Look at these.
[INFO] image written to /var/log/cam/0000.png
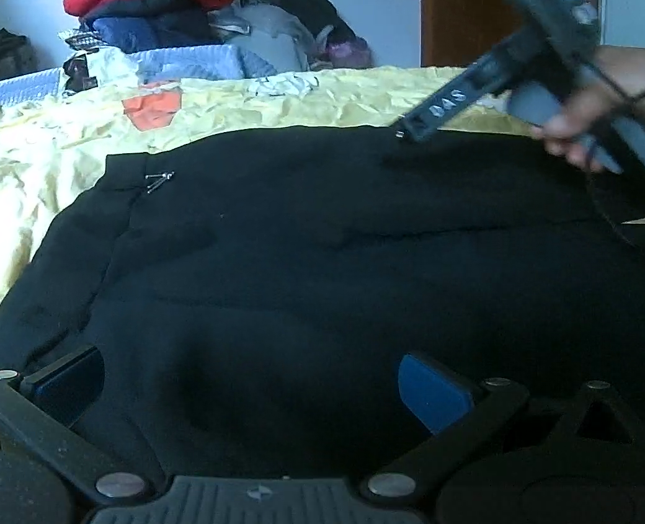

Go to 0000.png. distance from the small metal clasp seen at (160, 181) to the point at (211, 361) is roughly 0.197 m
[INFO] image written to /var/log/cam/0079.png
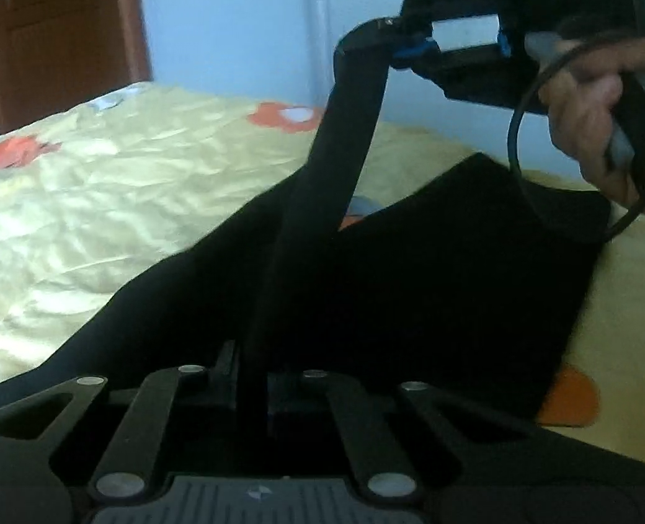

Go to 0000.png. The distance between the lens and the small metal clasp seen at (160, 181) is 0.339 m.
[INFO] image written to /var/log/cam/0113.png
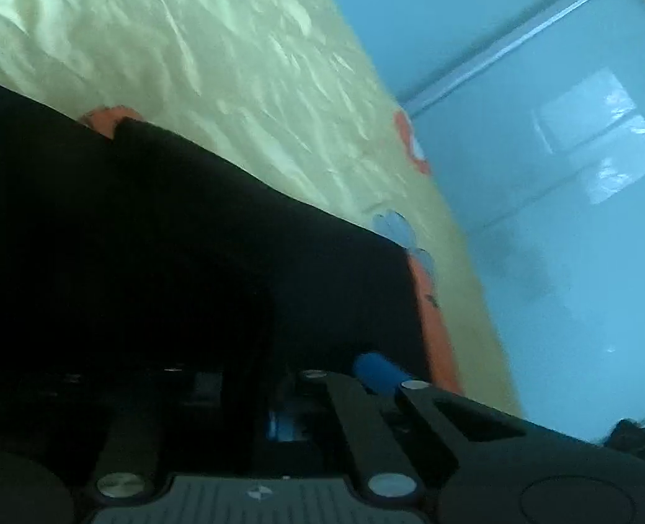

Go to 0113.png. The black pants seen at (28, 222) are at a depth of 0.112 m.
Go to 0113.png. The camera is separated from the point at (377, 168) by 0.393 m.
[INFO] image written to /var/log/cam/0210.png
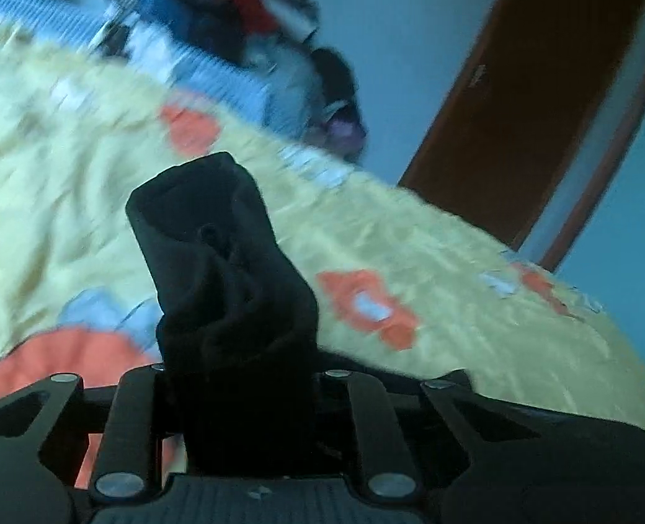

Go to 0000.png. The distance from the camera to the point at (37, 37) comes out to 2.121 m.
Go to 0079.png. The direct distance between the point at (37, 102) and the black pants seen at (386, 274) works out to 2.410 m.
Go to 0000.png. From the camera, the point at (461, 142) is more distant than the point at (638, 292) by 0.154 m.
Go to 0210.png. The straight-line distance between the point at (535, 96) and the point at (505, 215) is 0.738 m.
